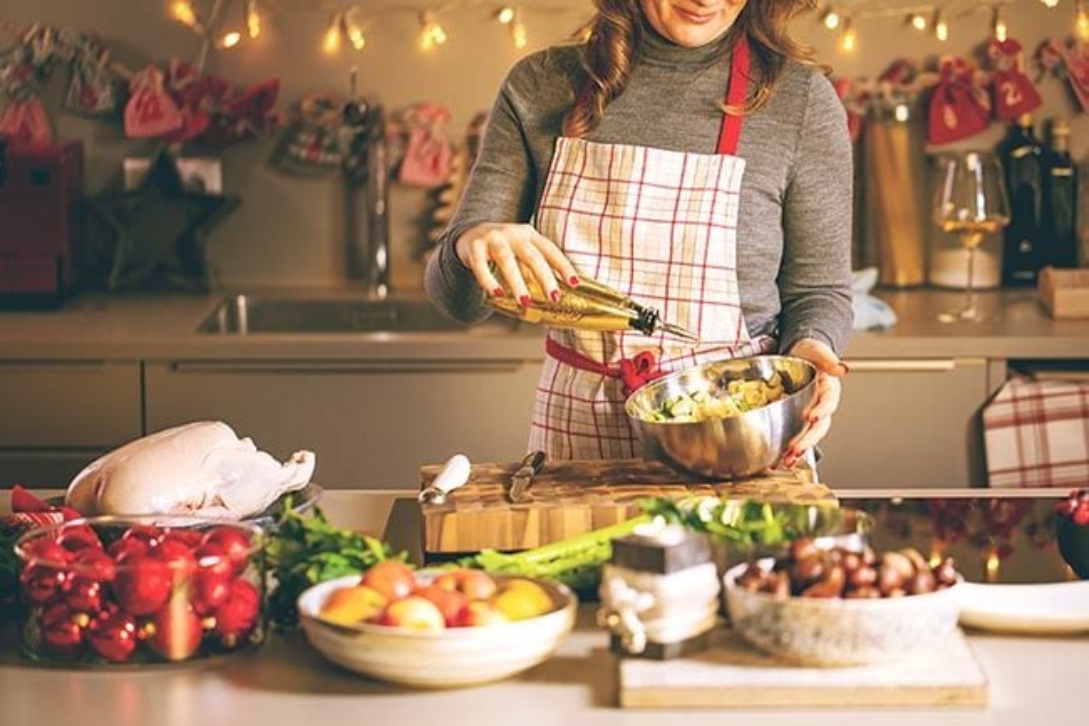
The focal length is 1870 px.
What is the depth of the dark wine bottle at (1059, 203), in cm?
378.1
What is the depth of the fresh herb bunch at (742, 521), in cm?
174.0
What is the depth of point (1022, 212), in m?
3.80
